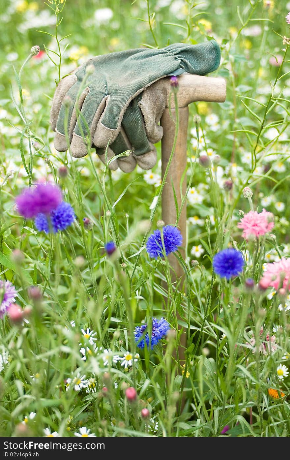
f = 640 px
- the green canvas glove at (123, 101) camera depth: 764 mm
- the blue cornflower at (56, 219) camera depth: 644 mm
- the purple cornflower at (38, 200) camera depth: 579 mm
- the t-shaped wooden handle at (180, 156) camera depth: 822 mm
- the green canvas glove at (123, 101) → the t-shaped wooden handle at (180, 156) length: 109 mm
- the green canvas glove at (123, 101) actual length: 235 mm
